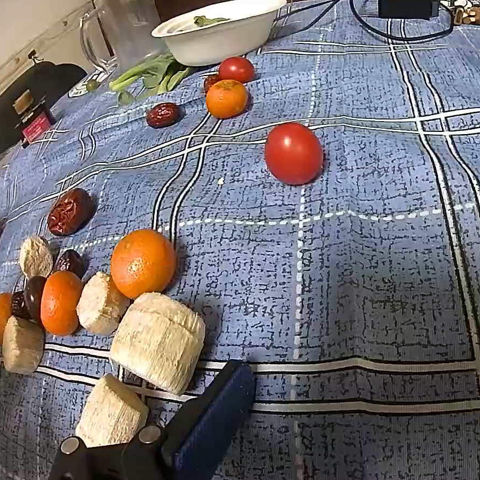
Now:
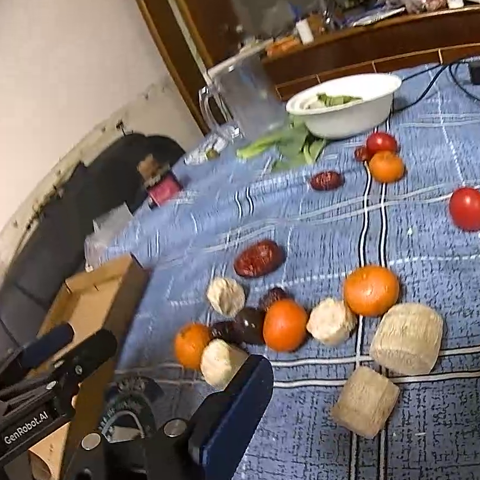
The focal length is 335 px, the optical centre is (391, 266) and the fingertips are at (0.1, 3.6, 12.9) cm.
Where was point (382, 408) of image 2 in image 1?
[117, 437]
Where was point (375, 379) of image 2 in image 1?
[107, 400]
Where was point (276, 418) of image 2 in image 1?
[56, 418]
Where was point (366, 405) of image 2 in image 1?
[98, 433]
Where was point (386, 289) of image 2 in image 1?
[148, 266]
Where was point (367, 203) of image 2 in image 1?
[189, 143]
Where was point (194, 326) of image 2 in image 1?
[0, 297]
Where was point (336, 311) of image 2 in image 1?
[100, 292]
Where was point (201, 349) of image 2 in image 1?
[3, 326]
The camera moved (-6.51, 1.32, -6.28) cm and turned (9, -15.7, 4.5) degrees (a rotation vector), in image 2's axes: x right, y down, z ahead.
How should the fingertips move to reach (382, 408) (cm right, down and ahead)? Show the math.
Match in image 1: (117, 437)
Lens distortion: too large to triangulate
Depth ≈ 15.2 cm
Right of the camera ≈ -0.4 cm
Down from the camera ≈ 6.8 cm
From the fingertips = (right, down, depth) − fingertips = (-0.4, 6.8, 15.2) − (0.1, 3.6, 12.9) = (-0.5, 3.2, 2.3) cm
Between the fingers? no
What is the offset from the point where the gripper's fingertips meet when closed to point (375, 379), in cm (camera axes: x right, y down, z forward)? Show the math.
Match in image 1: (107, 400)
Lens distortion: too large to triangulate
Depth ≈ 15.7 cm
Right of the camera ≈ -0.8 cm
Down from the camera ≈ 5.5 cm
From the fingertips = (right, down, depth) − fingertips = (-0.8, 5.5, 15.7) − (0.1, 3.6, 12.9) = (-0.9, 1.9, 2.8) cm
Between the fingers? no
